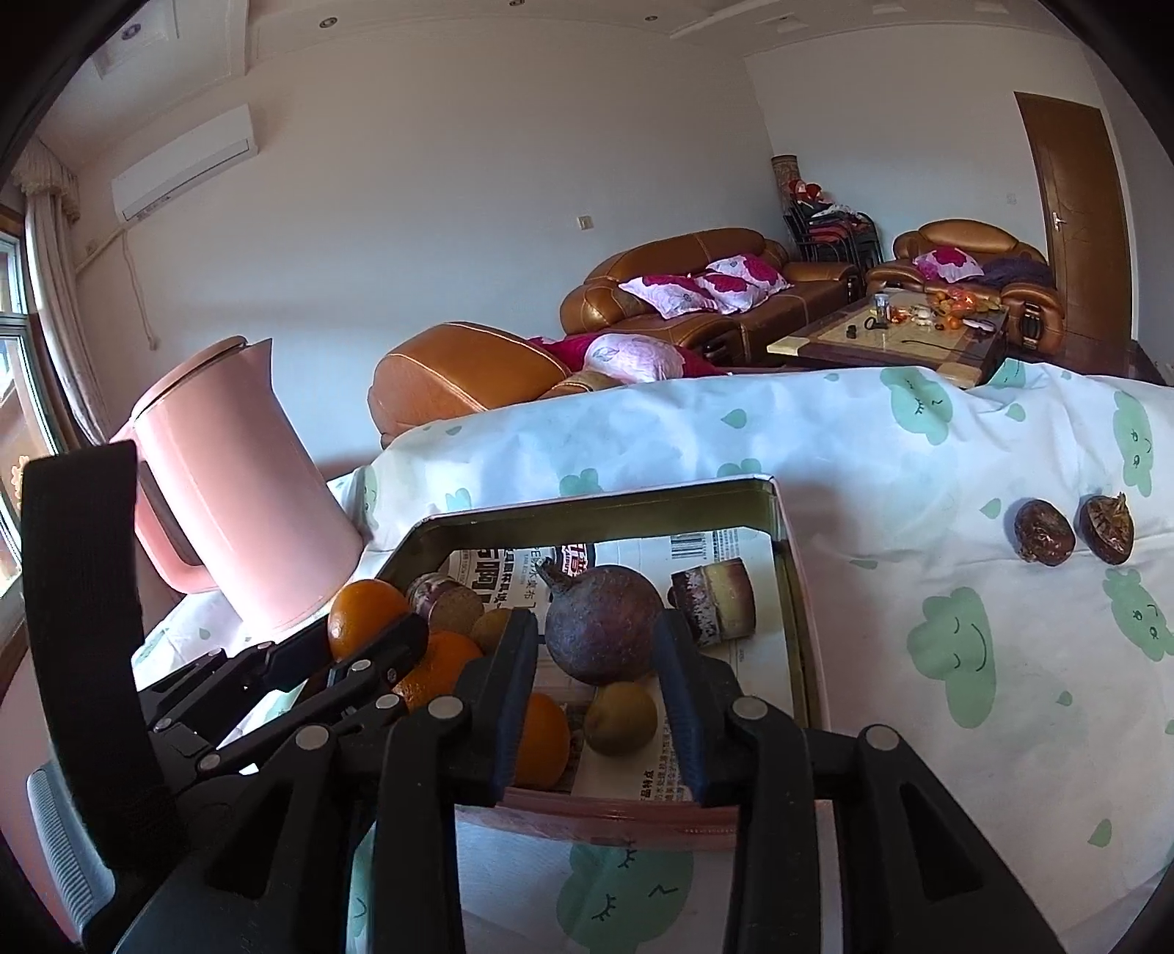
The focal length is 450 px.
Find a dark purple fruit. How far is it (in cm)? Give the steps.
Position in the image: (601, 617)
Edges: (591, 684), (603, 565)
Apparent size = √((603 - 591)² + (684 - 565)²) = 120 px
True size ≈ 4.6 cm
Distance = focal length × true size / apparent size = 450 × 4.6 / 120 = 17.2 cm
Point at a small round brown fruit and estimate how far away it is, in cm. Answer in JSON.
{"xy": [621, 720], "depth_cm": 14.7}
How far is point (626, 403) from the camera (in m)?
0.28
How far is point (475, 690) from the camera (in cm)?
8.6
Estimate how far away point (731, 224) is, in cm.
305.7
